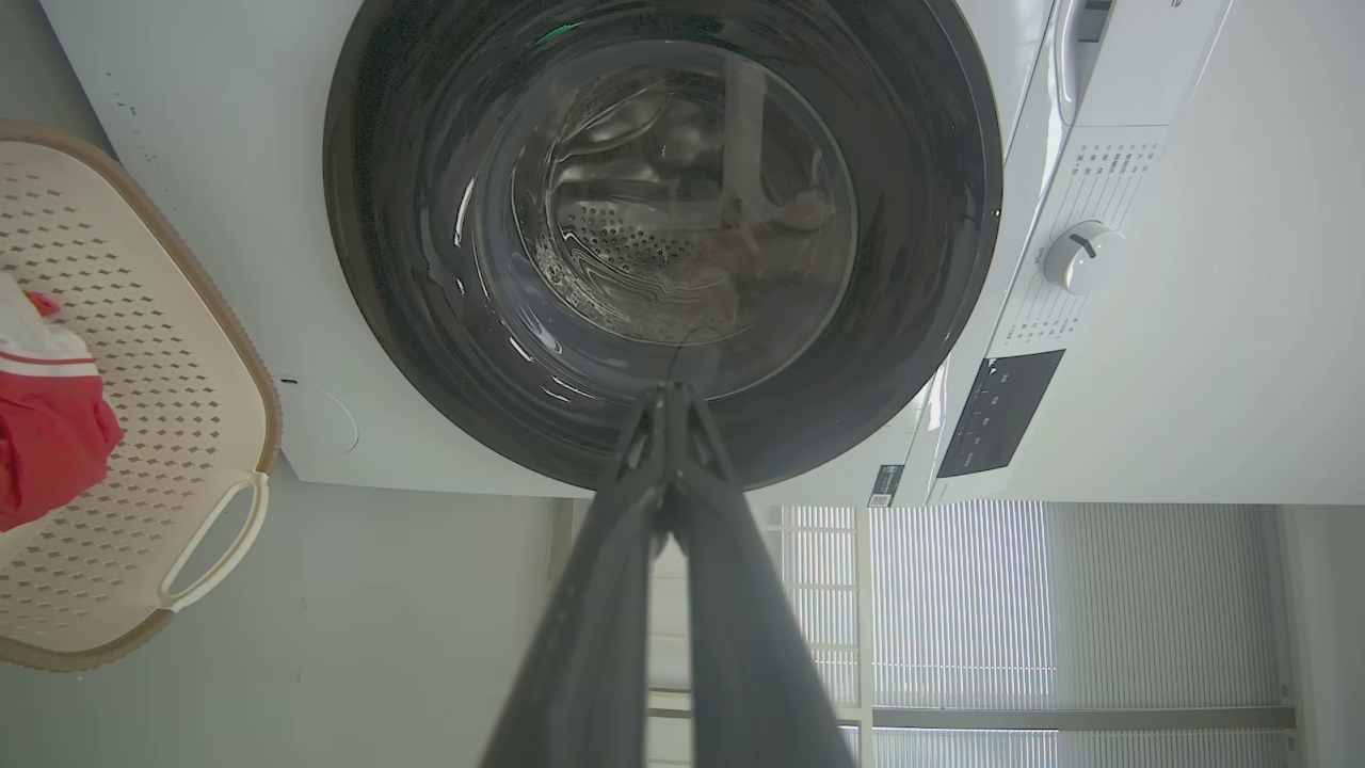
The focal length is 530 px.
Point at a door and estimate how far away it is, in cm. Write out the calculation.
Pixel: (405, 266)
Opposite edges: (335, 244), (991, 244)
Size in the image = 991 - 335 = 656 px
True size ~ 49.6 cm
Distance = focal length * true size / size in the image = 530 * 49.6 / 656 = 40.1 cm
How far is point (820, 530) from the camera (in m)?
1.917
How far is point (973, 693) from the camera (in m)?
1.743
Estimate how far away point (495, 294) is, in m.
0.466
